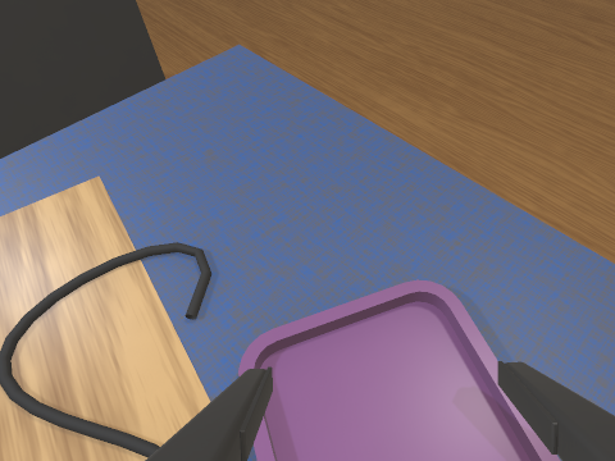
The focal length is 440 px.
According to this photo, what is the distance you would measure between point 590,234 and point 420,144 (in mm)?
637

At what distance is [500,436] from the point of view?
0.20 m

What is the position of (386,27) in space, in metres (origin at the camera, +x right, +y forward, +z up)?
(0.387, 2.142, 0.994)

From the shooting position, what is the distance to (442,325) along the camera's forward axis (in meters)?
0.24

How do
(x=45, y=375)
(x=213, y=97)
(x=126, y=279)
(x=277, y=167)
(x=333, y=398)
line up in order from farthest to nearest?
(x=213, y=97)
(x=277, y=167)
(x=126, y=279)
(x=45, y=375)
(x=333, y=398)

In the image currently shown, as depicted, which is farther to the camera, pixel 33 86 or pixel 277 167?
pixel 33 86

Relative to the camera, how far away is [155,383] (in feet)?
0.79

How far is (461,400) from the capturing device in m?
0.22

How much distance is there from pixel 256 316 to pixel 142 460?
0.288ft

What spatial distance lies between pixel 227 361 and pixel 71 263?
129 mm

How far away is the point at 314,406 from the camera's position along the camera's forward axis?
222 mm

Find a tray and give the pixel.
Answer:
(387, 384)

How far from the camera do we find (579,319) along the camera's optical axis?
0.787 ft

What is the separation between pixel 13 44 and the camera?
0.56 m

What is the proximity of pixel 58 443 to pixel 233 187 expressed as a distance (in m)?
0.18

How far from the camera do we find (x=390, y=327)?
9.63 inches

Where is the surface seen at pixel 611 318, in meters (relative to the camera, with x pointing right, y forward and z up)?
(0.173, 0.238, -0.050)

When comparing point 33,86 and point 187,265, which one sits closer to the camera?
point 187,265
